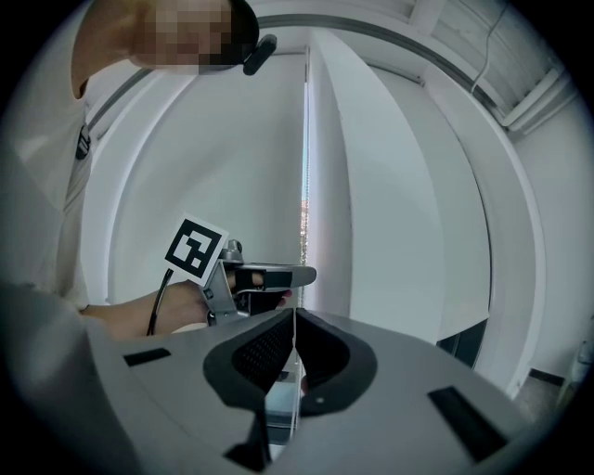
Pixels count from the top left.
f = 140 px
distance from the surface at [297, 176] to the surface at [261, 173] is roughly 8.8 centimeters
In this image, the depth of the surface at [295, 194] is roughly 30.3 centimeters.
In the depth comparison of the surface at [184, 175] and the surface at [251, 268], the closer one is the surface at [251, 268].
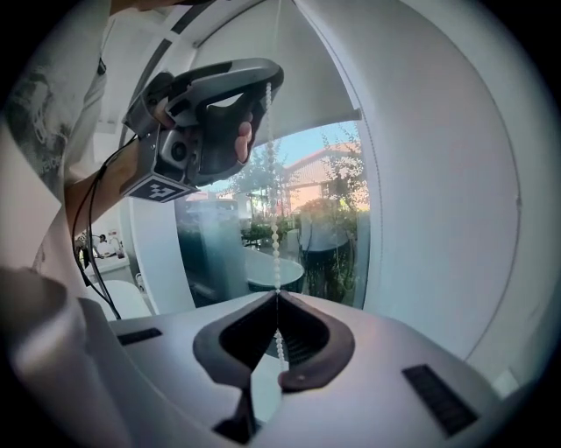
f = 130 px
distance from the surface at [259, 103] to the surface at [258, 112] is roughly 0.9 centimeters
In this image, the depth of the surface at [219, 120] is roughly 9.7 centimeters.
